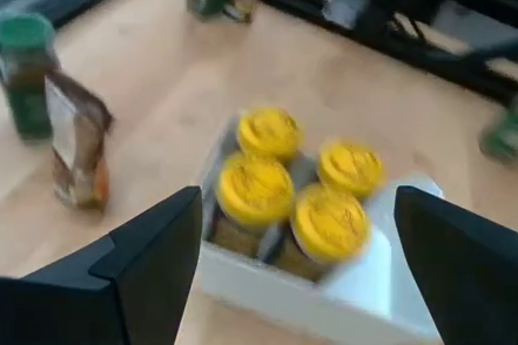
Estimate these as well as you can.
(1) Seen by the camera, which item is not farther left, the packet at (76, 109) or the lid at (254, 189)?
Solution: The lid.
(2) In a horizontally flipped copy of this photo, is the lid to the right or left of the packet at (76, 109)?
Solution: Left.
(3) Compared with panning left, does panning the camera right carry less or more chance of the green-lidded jar at (21, 39) blocking the middle of the view?
Solution: Less.
(4) After rotating this photo by 360 degrees, is the green-lidded jar at (21, 39) to the right or left of the yellow-lidded spice jar at (270, 134)?
Solution: Left.
